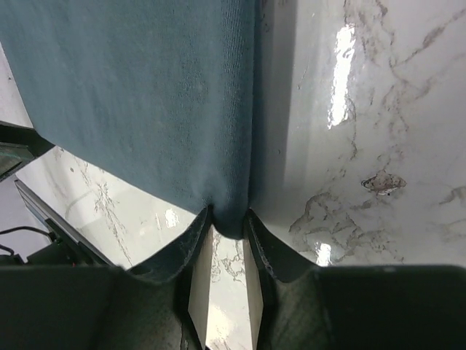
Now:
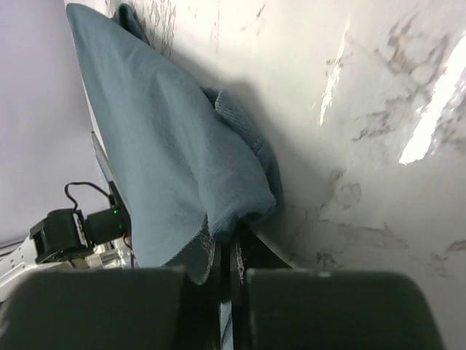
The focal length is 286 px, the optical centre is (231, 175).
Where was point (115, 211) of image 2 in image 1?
[58, 244]
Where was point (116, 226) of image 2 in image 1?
[62, 258]
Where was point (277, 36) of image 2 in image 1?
out of view
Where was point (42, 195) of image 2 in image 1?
out of view
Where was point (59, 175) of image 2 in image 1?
out of view
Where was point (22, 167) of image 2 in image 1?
out of view
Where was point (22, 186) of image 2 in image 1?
out of view
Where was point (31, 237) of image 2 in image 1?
out of view
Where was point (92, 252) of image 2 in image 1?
hidden
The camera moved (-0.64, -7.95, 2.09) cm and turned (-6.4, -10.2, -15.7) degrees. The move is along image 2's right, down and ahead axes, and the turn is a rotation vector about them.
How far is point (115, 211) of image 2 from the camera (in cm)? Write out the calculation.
In image 1: (58, 244)
Lens distortion: small
With the camera's turn undone = (58, 244) rotated by (6.4, 10.2, 15.7) degrees = (116, 169)
Shift in y = 169 − 211 = -42 px
Pixels from centre = 169 − 175 = -6 px
Depth = (focal length × move down − pixels from centre × move ahead) / shift = (286 × (-7.95) − (-6) × 2.09) / (-42) = (-2273.7 − (-12.54)) / (-42) = -2261.16 / (-42) = 53.8 cm
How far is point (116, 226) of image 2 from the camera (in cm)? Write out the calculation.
In image 1: (62, 258)
Lens distortion: small
With the camera's turn undone = (62, 258) rotated by (6.4, 10.2, 15.7) degrees = (116, 182)
Shift in y = 182 − 226 = -44 px
Pixels from centre = 182 − 175 = 7 px
Depth = (focal length × move down − pixels from centre × move ahead) / shift = (286 × (-7.95) − 7 × 2.09) / (-44) = (-2273.7 − 14.63) / (-44) = -2288.33 / (-44) = 52.0 cm
